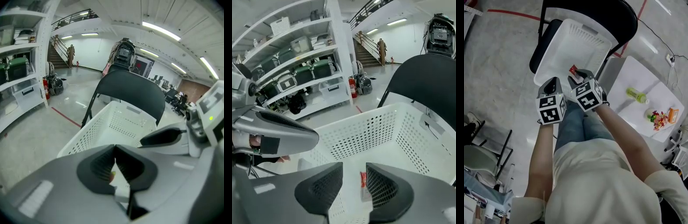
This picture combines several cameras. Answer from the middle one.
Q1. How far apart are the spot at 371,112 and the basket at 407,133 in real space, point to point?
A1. about 166 mm

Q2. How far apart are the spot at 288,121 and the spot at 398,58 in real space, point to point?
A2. about 5335 mm

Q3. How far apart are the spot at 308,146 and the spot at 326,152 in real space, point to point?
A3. about 204 mm

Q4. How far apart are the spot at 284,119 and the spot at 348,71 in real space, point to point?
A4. about 1701 mm

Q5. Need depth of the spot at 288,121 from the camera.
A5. about 105 mm

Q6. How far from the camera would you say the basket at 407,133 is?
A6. about 234 mm

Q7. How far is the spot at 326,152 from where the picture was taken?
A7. about 275 mm

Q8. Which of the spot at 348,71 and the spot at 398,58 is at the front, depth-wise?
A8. the spot at 348,71

